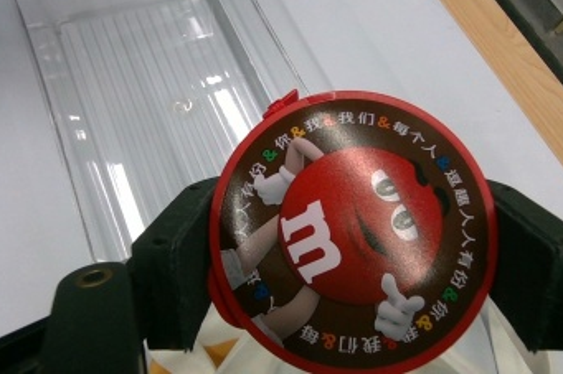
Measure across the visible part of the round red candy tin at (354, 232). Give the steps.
Physical span: about 6.5 cm
Opposite edges: (210, 232), (496, 232)
Apparent span = 496 - 210 = 286 px
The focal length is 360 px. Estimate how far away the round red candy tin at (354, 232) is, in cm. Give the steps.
Depth = focal length * physical span / apparent span = 360 * 6.5 / 286 = 8.2 cm
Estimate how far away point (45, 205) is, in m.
0.27
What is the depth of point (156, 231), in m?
0.07
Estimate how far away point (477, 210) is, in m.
0.08
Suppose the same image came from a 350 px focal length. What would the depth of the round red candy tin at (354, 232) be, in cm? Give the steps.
Depth = focal length * physical span / apparent span = 350 * 6.5 / 286 = 8.0 cm
